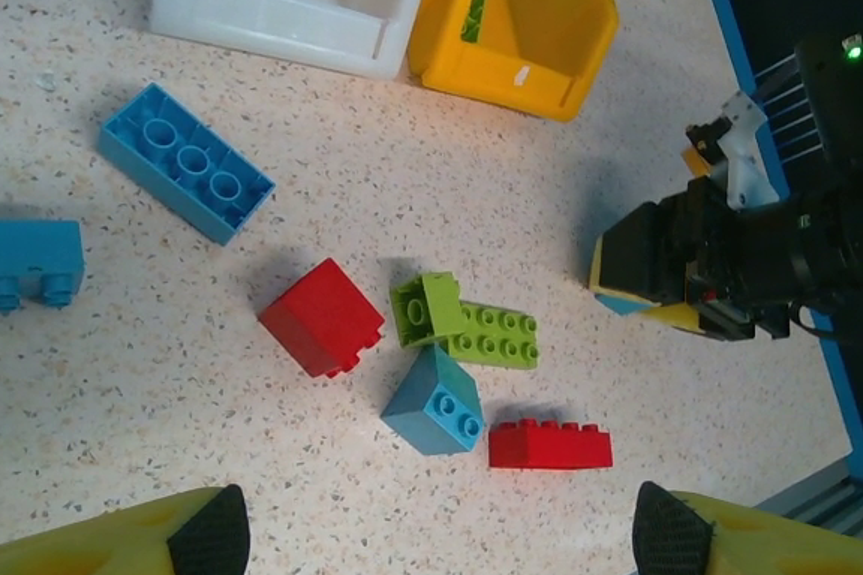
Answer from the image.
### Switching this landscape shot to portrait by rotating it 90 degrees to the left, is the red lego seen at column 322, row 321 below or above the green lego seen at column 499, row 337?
below

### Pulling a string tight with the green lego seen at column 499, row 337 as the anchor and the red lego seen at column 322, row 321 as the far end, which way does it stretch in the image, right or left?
left

